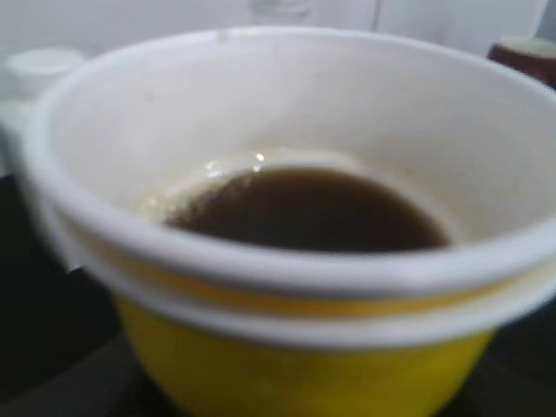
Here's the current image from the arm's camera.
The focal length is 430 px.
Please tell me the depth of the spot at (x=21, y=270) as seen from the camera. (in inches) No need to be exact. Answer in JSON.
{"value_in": 11}
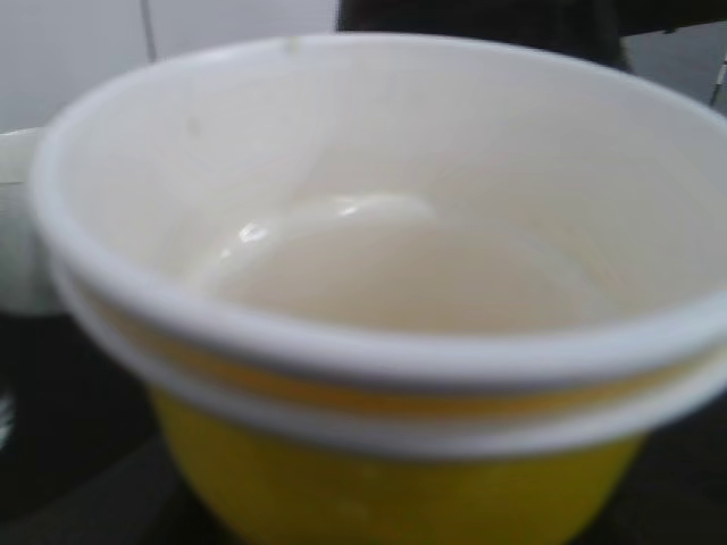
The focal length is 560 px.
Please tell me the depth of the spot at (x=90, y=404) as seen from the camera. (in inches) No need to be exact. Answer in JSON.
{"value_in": 11}
